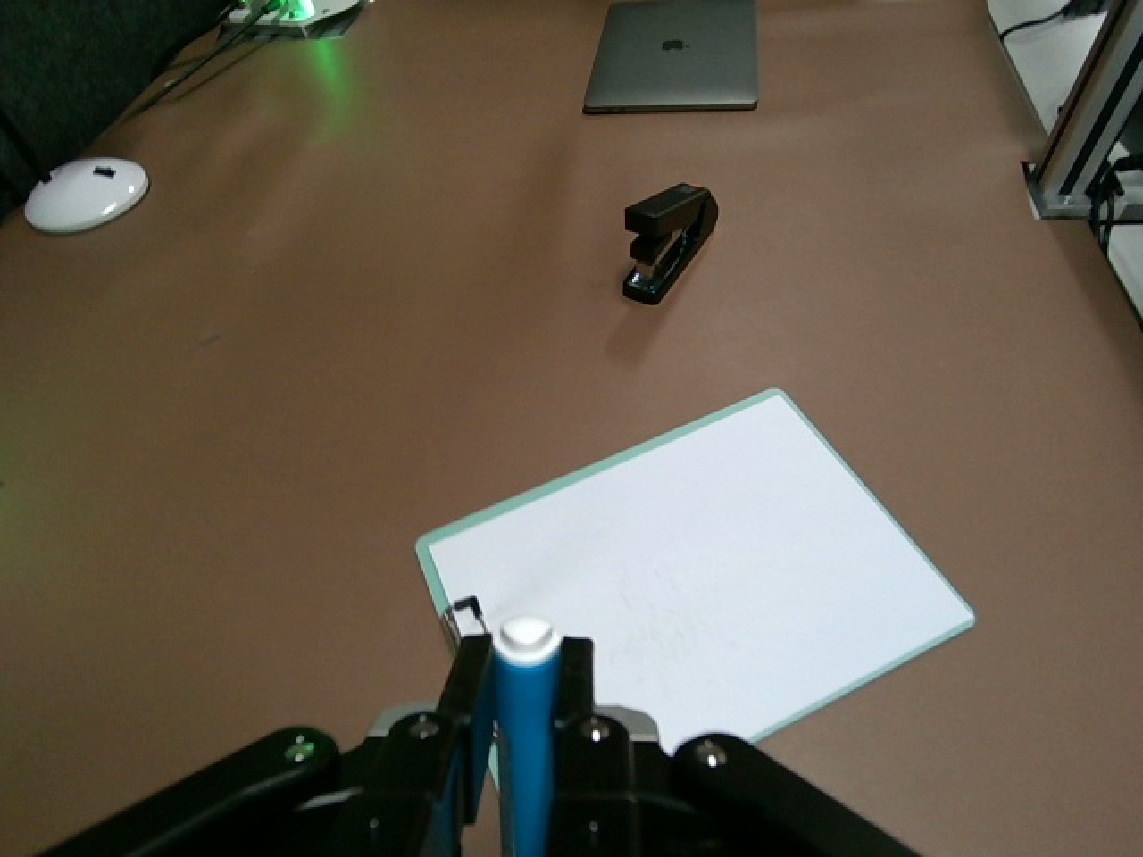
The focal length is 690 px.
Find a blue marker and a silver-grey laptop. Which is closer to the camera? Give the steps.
Blue marker: at (525, 641), depth ≈ 15.3 cm
Silver-grey laptop: at (672, 54), depth ≈ 91.0 cm
Compare the depths: 15.3 < 91.0
Closer: blue marker
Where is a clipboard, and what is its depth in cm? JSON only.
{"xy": [740, 581], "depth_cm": 45.7}
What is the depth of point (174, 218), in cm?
79.5
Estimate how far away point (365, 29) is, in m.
1.080
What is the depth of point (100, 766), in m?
0.423
